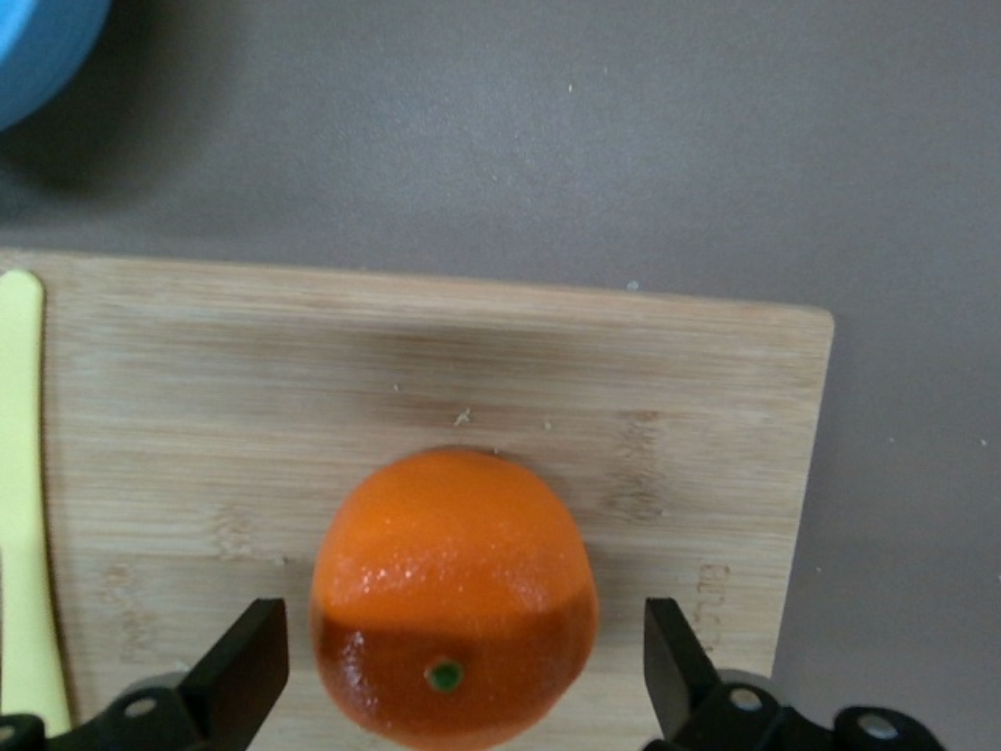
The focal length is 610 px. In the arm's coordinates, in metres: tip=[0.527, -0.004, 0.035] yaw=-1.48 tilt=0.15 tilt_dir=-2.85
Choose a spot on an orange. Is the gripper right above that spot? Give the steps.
Orange: pixel (454, 603)
Spot straight below the gripper: (467, 611)
Offset right in the image ~ -0.001 m
Offset up in the image ~ 0.020 m
Image right, in the arm's axes = (cos(yaw), sin(yaw)) = (cos(-1.48), sin(-1.48)) = (0.091, -0.996)
Image up, in the arm's axes = (-sin(yaw), cos(yaw)) = (0.996, 0.091)
Move = offset right * image right + offset up * image up = -0.001 * (0.091, -0.996) + 0.020 * (0.996, 0.091) = (0.020, 0.003) m
New position = tip + move = (0.527, -0.004) + (0.020, 0.003) = (0.547, -0.001) m
Length of the move = sqrt(0.020**2 + 0.003**2) = 0.02022 m
Lined up (within 0.02 m)? 0.02022 >= 0.02, so no
